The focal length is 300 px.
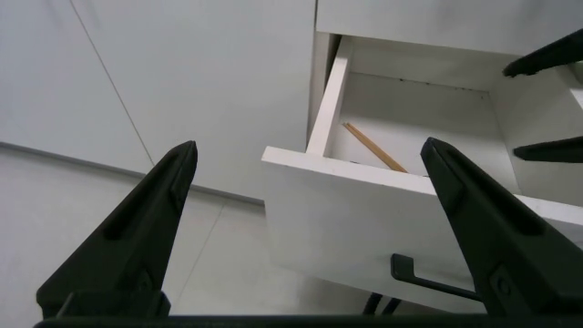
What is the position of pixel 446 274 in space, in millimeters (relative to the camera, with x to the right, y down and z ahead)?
(164, 113, 308)

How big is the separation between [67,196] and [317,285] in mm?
786

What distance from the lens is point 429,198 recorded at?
22.8cm

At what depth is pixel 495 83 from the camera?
57.5 cm

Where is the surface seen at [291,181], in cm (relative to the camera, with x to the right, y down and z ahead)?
(0.1, 1.3, 26.0)

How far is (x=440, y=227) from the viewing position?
9.88 inches

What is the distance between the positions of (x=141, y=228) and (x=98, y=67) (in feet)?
1.971

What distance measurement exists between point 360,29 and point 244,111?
0.240 meters

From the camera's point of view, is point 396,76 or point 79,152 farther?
point 79,152

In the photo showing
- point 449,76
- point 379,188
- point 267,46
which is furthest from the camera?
point 449,76

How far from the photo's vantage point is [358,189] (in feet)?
0.803

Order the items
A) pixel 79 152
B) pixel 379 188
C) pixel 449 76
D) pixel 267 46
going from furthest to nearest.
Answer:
pixel 79 152, pixel 449 76, pixel 267 46, pixel 379 188

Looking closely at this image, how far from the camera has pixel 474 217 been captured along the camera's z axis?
0.310 feet

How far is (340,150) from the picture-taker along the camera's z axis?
50.6cm

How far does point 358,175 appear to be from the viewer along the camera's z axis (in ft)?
0.784

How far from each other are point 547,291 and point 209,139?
597 millimetres

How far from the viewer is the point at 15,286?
73.2 cm

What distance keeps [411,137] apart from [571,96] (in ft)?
0.691

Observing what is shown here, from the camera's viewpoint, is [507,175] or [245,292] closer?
[507,175]

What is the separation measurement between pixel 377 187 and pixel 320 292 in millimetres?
550

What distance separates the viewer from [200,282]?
2.373ft

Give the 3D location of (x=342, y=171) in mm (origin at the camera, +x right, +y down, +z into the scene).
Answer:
(42, 4, 241)

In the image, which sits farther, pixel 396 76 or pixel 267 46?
pixel 396 76
